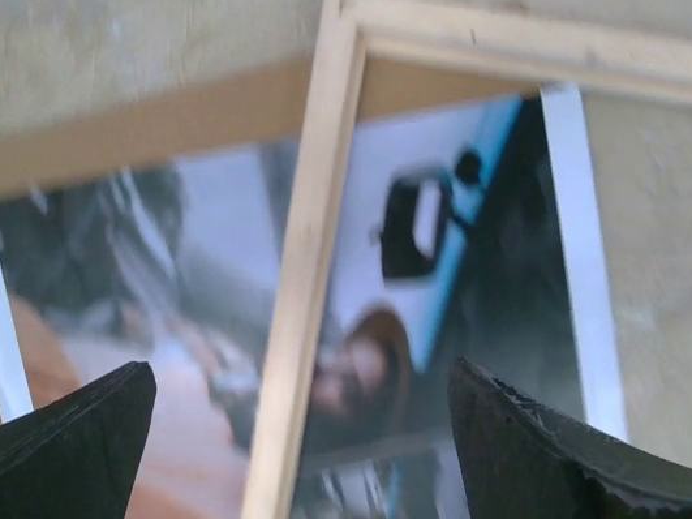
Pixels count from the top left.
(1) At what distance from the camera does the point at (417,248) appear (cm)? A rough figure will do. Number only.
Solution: 26
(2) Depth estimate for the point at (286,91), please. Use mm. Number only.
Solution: 257
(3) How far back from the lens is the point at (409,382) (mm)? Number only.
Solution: 263
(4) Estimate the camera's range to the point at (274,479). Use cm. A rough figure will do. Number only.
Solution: 27
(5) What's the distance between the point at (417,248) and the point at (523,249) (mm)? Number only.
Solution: 48
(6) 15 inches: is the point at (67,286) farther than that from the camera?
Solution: no
